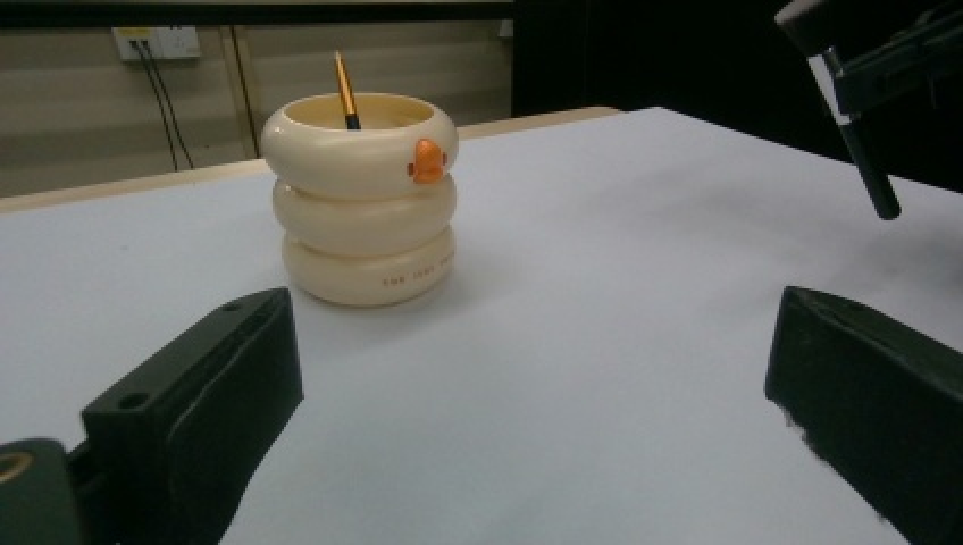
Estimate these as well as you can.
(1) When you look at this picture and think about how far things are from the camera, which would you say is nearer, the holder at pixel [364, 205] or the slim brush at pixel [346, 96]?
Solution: holder
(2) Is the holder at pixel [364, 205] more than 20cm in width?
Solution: nope
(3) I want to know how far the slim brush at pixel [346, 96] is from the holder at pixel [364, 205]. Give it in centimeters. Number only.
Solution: 8.2
